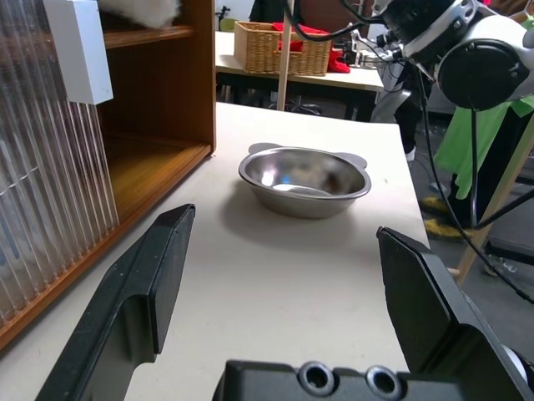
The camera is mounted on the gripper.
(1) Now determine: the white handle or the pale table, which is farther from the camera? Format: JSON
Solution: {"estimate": "pale table"}
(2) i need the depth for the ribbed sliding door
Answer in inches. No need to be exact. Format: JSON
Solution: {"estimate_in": 8}
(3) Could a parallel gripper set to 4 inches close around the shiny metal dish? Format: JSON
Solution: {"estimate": false}
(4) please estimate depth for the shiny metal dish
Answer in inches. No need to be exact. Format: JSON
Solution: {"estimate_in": 16}
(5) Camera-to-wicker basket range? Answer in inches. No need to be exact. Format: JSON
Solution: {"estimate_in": 38}
